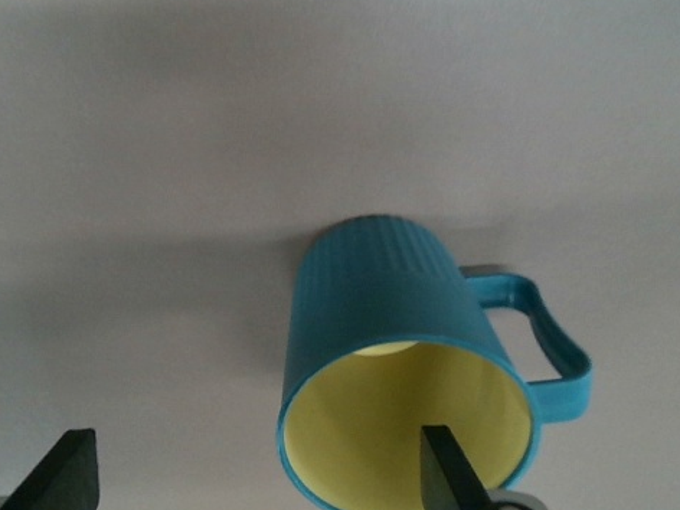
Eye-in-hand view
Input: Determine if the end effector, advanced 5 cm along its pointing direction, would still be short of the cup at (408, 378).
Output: yep
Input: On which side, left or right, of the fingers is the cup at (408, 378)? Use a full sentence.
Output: The cup at (408, 378) is positioned to the gripper's right.
